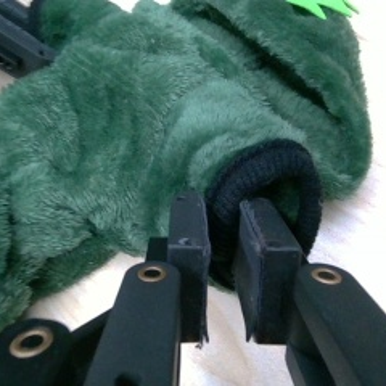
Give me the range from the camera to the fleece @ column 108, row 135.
about 5.0 inches

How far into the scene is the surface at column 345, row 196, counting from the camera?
about 5.7 inches

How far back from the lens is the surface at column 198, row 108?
about 4.4 inches

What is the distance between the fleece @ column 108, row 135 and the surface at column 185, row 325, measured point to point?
about 3.1 inches

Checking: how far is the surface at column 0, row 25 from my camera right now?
about 6.2 inches

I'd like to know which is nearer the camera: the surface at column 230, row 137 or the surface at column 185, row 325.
the surface at column 185, row 325

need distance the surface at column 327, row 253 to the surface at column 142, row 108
about 3.5 inches

